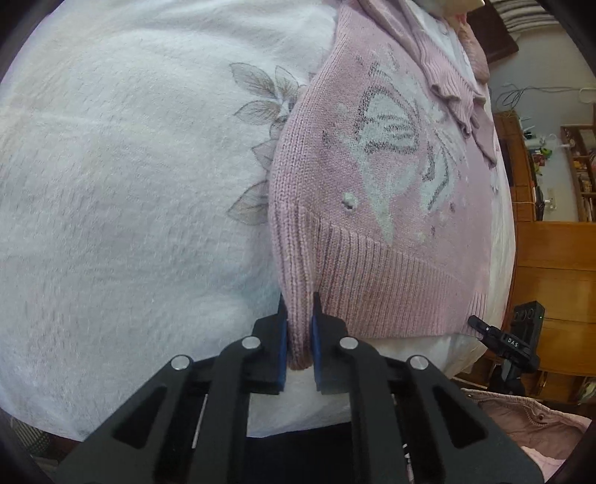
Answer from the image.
Distance of the pale butterfly motif at <395, 149> from camera < 9 cm? True or false?

false

Tell me which of the pink knitted sweater at <391, 209> and the bed at <112, 186> is more distant from the lens.

the pink knitted sweater

Estimate the real-world distance between the pink knitted sweater at <391, 209> and the ruffled cuff at <447, 82>.

about 25.6 cm

between the ruffled cuff at <447, 82> and point <132, 292> which is further from camera

the ruffled cuff at <447, 82>

Let me know the depth of point <344, 148>.

about 14.0 cm

what is distance of point <274, 152> to the camera

about 11.9 cm

need distance the bed at <112, 186> to the pale butterfly motif at <395, 149>

about 19.8 cm

From the camera, how far is point <119, 216>?

about 7.5 cm

